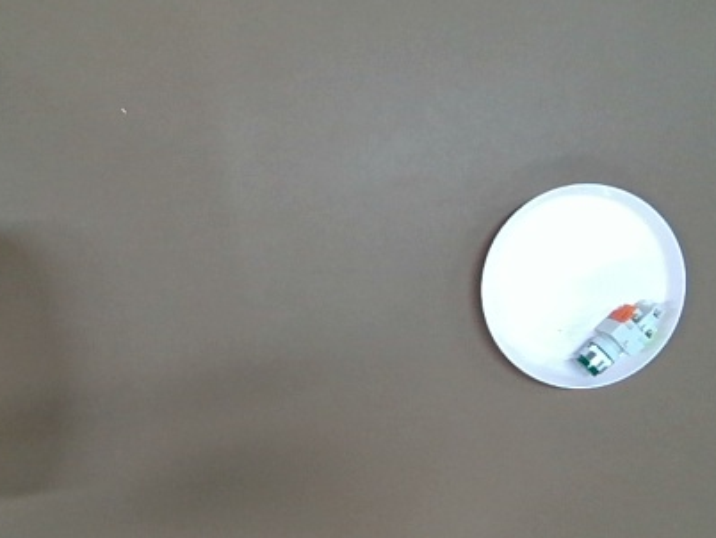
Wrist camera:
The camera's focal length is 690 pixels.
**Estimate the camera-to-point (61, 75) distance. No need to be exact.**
Somewhere near 62 centimeters.

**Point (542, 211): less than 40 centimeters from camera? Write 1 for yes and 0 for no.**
0

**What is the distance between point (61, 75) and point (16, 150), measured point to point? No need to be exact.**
That's roughly 8 centimeters.

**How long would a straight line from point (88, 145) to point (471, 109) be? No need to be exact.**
It's about 35 centimeters.

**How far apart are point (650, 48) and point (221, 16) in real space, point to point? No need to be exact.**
The distance is about 38 centimeters.

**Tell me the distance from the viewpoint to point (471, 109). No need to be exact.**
Approximately 64 centimeters.

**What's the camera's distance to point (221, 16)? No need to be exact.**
62 centimeters or so.

